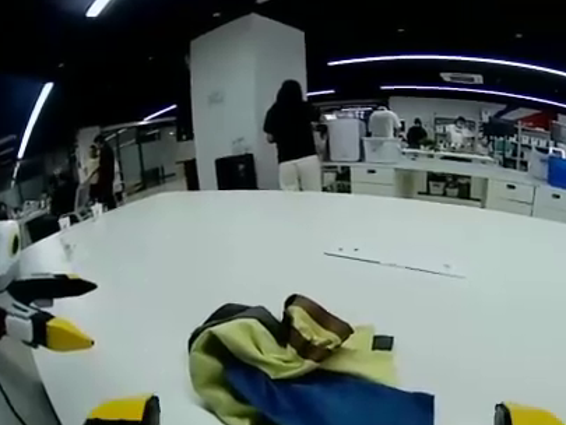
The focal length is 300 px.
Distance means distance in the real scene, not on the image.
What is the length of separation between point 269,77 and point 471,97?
4798 mm

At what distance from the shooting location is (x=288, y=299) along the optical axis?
0.352 m

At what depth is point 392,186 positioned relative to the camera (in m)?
2.310

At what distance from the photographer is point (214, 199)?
1.421 meters

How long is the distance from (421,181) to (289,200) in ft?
13.063

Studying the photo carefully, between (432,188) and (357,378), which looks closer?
(357,378)

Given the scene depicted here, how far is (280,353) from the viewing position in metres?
0.289

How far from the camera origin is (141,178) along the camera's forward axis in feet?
19.151

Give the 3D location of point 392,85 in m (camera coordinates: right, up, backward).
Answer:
(2.272, 2.902, -5.806)

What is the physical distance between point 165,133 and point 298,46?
150.27 inches

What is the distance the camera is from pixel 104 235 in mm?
1036

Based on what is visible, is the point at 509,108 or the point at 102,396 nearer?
the point at 102,396

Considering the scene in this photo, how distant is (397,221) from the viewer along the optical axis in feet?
2.647

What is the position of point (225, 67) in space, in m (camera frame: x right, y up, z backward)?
(-0.662, 1.616, -2.949)

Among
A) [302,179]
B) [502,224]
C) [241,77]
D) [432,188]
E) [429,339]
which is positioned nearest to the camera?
[429,339]

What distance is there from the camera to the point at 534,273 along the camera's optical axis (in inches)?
16.93

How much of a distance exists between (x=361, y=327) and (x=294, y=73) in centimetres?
355.9

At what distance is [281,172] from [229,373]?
2209 mm

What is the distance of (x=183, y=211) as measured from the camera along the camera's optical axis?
1.220 m

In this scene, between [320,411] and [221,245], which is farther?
[221,245]

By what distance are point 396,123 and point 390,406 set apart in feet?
15.218

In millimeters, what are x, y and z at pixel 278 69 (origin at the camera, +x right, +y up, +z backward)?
(-92, 1662, -3121)

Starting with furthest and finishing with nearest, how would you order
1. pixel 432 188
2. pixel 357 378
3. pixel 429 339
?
pixel 432 188 > pixel 429 339 > pixel 357 378
